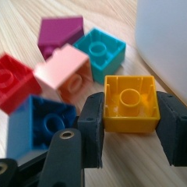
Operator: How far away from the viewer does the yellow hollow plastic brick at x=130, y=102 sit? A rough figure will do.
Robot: 9 cm
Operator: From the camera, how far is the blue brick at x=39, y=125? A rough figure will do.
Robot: 10 cm
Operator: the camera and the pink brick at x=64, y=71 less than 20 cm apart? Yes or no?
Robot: yes
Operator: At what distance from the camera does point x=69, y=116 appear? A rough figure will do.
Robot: 11 cm
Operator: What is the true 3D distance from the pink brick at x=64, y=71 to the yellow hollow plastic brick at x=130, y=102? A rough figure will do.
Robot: 4 cm
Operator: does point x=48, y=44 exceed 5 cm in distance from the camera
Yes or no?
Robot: yes
